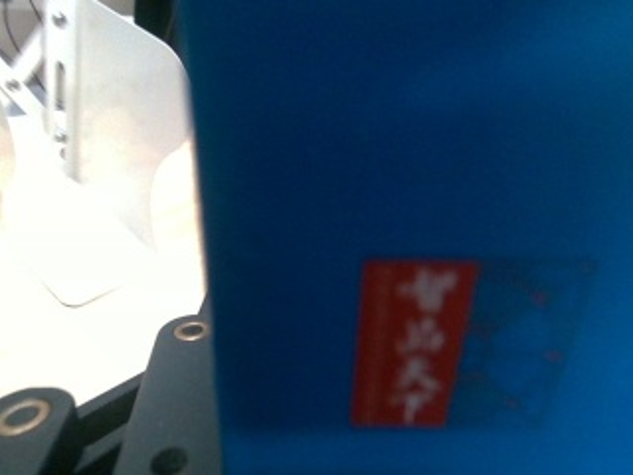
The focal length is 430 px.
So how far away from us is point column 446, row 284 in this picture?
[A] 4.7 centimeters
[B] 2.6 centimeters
A
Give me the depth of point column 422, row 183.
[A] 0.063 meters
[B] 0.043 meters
B
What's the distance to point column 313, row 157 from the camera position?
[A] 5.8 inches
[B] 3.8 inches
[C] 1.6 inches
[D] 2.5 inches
C
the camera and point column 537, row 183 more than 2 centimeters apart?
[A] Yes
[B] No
A
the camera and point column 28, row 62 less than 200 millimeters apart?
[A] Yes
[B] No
B
